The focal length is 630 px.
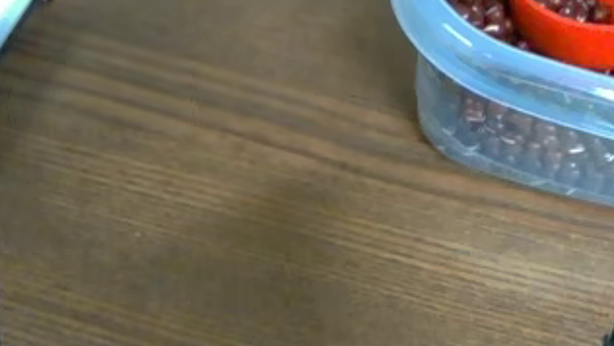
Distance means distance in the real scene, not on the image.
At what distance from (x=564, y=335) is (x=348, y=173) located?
8.4 cm

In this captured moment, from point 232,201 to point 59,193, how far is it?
58 mm

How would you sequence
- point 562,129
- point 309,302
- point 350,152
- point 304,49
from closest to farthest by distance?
point 562,129
point 309,302
point 350,152
point 304,49

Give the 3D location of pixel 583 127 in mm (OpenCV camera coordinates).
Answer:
(68, -11, 155)

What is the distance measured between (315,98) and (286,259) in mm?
65

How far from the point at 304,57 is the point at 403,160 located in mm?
58

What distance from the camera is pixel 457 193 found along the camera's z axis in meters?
0.220

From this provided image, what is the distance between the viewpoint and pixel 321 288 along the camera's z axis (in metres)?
0.202

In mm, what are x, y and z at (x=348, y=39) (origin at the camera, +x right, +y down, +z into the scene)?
(17, -54, 253)

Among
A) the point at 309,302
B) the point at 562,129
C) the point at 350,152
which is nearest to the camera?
the point at 562,129

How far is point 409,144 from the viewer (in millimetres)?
228

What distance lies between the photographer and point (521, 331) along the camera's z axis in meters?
0.197

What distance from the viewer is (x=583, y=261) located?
209 millimetres

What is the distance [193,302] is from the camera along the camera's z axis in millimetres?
198

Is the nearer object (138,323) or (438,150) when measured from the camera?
(138,323)

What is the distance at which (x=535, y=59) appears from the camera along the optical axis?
150 millimetres

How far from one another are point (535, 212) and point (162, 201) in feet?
0.414

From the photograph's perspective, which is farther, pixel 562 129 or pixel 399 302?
pixel 399 302

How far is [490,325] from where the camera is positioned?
19.8 cm

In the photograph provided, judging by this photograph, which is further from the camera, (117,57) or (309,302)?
(117,57)

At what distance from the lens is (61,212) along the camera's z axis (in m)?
0.210

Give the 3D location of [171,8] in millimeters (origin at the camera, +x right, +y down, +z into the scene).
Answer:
(-56, -69, 257)
